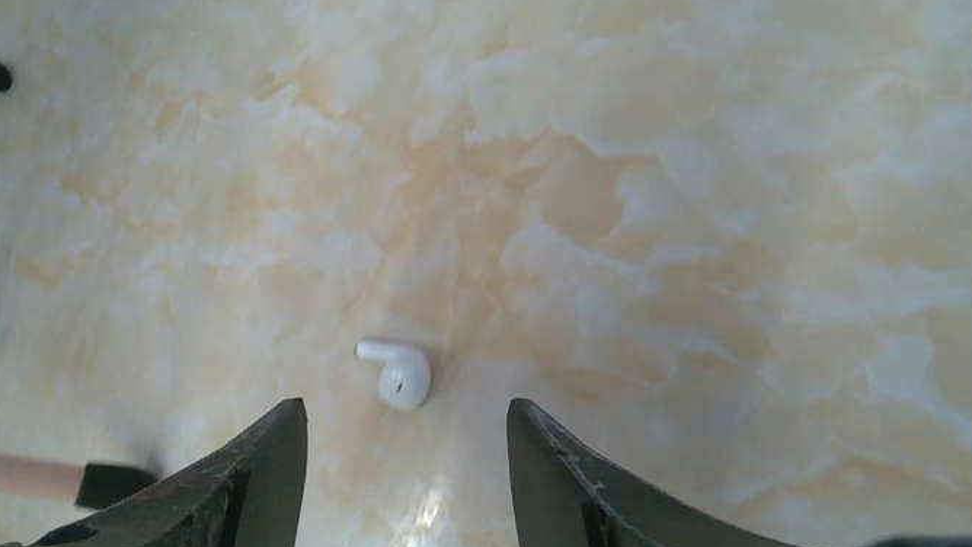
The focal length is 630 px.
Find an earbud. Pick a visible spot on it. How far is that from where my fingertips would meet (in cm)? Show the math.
Where the fingertips would meet: pixel (406, 411), depth ~ 14.9 cm
Earbud: pixel (403, 381), depth ~ 19.6 cm
Forward = object depth - fingertip depth = 19.6 - 14.9 = 4.7 cm
Right of the fingertips ~ -0.2 cm
Down from the fingertips ~ -0.3 cm
Distance = sqrt(forward**2 + right**2 + down**2) = sqrt(4.7**2 + (-0.2)**2 + (-0.3)**2) = 4.7 cm
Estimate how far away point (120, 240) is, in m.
0.29
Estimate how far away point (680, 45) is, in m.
0.17
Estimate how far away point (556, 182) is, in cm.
18.4
